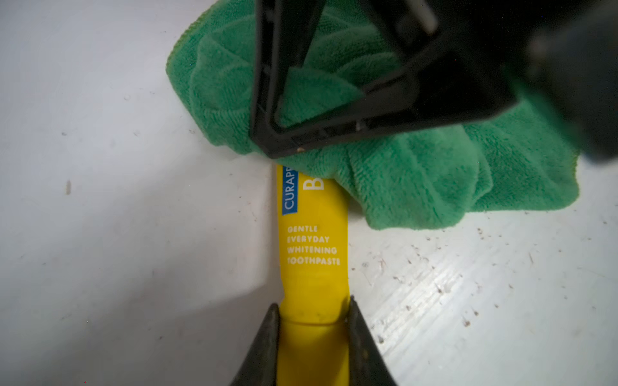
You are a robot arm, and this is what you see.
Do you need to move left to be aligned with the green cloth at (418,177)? no
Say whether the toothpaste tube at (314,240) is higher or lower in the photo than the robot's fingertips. higher
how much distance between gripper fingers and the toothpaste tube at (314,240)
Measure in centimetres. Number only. 3.1
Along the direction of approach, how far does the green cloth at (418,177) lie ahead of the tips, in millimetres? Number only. 8
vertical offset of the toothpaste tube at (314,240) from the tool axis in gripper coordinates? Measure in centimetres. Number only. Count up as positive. 2.8
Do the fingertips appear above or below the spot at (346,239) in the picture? below
